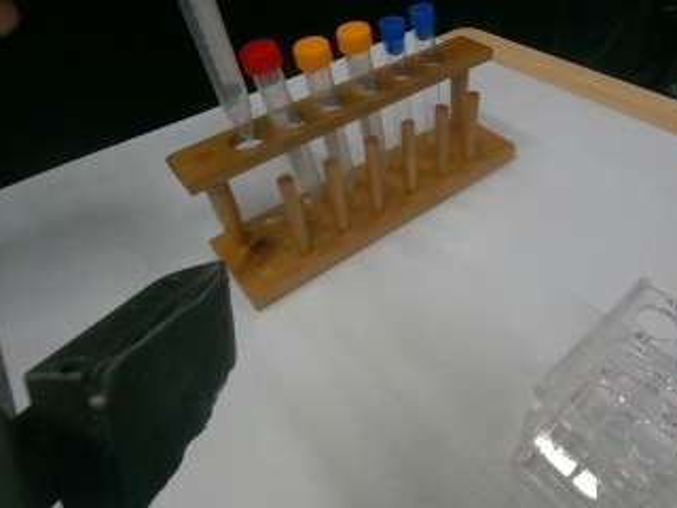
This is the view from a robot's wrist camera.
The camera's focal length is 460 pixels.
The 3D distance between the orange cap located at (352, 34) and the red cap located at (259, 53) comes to 59 mm.
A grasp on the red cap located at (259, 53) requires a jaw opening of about 21 mm.
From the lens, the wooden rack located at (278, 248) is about 307 mm away.
